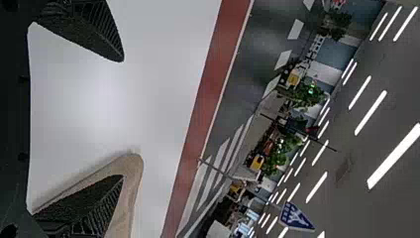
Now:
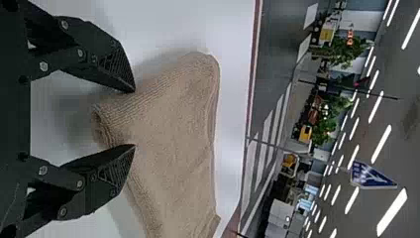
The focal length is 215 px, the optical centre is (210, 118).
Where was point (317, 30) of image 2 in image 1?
[286, 72]
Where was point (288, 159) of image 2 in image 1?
[237, 183]
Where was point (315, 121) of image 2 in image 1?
[269, 152]
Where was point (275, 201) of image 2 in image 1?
[215, 223]
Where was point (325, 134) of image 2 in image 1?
[274, 166]
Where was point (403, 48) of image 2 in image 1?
[349, 108]
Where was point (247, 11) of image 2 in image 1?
[186, 107]
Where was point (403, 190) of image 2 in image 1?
[323, 233]
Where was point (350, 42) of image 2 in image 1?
[311, 91]
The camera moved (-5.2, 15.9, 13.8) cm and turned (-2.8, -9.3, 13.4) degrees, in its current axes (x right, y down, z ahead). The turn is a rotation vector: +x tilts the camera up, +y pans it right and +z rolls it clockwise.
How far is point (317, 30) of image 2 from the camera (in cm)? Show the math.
In image 1: (286, 72)
Lens distortion: small
Without the rotation = (286, 72) rotated by (2.8, 9.3, -13.4) degrees = (314, 35)
Parallax in y = 35 − 30 = 5 px, too small to triangulate
Depth by eye ≈ 771.3 cm
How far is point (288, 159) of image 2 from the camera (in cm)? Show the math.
In image 1: (237, 183)
Lens distortion: small
Without the rotation = (237, 183) rotated by (2.8, 9.3, -13.4) degrees = (286, 162)
Parallax in y = 162 − 159 = 3 px, too small to triangulate
Depth by eye ≈ 827.5 cm
